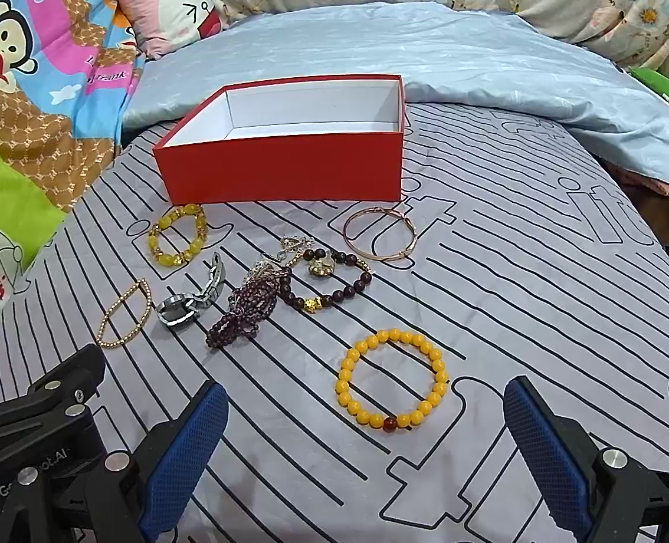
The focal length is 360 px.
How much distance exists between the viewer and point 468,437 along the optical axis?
6.70 inches

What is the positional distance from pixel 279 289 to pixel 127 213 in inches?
8.66

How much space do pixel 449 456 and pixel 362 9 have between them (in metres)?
1.209

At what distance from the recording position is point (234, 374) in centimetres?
21.2

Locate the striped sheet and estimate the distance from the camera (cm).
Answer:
(483,302), 23.0 cm

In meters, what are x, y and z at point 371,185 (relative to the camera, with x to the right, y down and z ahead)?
(0.030, -0.073, 0.302)

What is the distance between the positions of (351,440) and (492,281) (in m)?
0.146

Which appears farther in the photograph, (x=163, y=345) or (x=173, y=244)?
(x=173, y=244)

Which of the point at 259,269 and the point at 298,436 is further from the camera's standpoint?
the point at 259,269

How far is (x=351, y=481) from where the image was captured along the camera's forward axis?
0.161 m

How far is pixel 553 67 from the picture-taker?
1.938 feet

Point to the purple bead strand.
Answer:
(241, 315)

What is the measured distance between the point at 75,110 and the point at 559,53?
115.3 cm

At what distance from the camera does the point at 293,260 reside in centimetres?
26.9

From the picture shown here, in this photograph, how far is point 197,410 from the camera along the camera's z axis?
0.093 m

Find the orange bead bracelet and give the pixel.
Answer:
(393,380)

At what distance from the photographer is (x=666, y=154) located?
1.316 feet

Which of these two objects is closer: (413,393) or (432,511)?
(432,511)

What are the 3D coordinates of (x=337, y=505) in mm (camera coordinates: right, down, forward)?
(-1, 114, 152)

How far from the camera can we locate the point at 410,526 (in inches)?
5.54

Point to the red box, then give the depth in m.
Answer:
(282, 158), 0.292 m
